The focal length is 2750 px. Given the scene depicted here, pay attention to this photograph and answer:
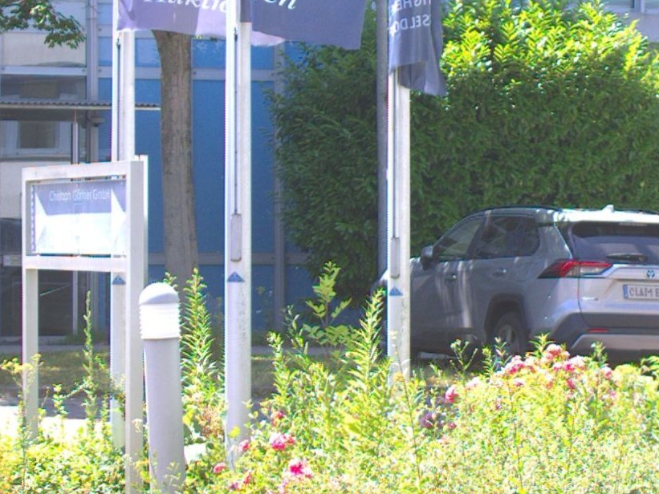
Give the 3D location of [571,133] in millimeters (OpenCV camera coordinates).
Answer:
(2658, -1235, 30243)

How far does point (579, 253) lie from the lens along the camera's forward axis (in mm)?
24129

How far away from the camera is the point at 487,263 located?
25.6m

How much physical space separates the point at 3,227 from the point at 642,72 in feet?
34.9

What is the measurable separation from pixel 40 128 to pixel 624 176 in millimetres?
8987

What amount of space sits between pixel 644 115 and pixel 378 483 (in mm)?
21591

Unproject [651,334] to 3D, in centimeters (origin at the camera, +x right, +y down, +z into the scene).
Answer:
(278, 75, 2385)

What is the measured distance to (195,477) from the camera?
448 inches

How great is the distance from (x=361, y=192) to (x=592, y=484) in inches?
851

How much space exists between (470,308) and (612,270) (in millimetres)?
2146

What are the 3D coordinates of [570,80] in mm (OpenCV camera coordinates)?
(2631, -1806, 30124)

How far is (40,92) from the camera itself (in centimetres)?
3597

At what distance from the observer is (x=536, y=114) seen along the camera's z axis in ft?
99.0

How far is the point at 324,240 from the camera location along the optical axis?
31013 mm

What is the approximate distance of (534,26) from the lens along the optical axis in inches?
1195

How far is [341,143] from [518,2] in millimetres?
2534

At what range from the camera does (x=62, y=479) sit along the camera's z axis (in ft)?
40.5

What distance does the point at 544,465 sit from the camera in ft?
31.5
